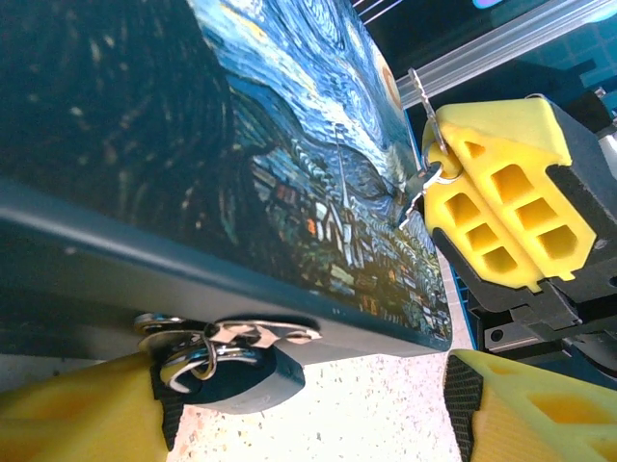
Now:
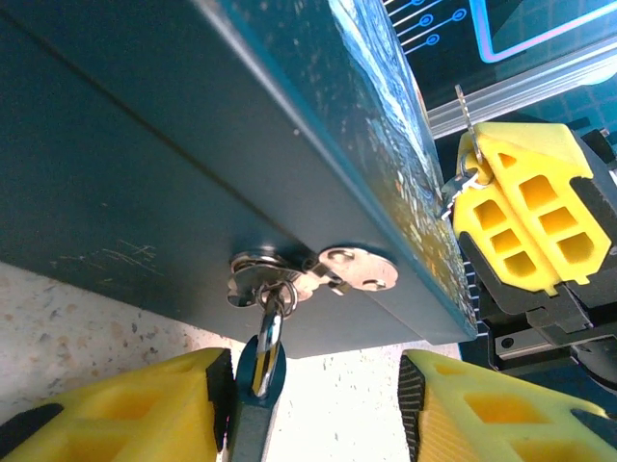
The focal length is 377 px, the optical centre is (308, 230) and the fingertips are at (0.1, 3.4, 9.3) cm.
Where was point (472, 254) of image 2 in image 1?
[448, 251]
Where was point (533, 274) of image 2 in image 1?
[514, 270]
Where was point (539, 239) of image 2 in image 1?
[517, 234]
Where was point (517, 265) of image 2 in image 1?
[496, 260]
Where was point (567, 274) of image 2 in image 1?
[550, 270]
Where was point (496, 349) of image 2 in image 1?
[486, 343]
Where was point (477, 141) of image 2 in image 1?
[440, 131]
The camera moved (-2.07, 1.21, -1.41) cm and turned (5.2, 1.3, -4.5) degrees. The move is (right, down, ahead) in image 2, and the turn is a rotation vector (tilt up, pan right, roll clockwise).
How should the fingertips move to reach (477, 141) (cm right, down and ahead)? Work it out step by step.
Match in image 1: (440, 131)
Lens distortion: small
With the camera's turn undone = (440, 131) rotated by (-5.2, -1.3, 4.5) degrees = (434, 177)
Parallax in x = 434 - 477 = -43 px
Pixels from centre = 434 - 308 = 126 px
Depth = (focal length * move right - pixels from centre * move ahead) / parallax = (377 * (-2.07) - 126 * (-1.41)) / (-43) = (-780.39 - (-177.66)) / (-43) = -602.73 / (-43) = 14.0 cm
Right of the camera = (x - centre x) * depth / focal length = (477 - 308) * 14.0 / 377 = 6.3 cm
Down from the camera = (y - centre y) * depth / focal length = (141 - 230) * 14.0 / 377 = -3.3 cm
From the fingertips = (right, down, depth) - fingertips = (6.3, -3.3, 14.0) - (0.1, 3.4, 9.3) = (6.2, -6.7, 4.7) cm
Is that point where the fingertips would close? no
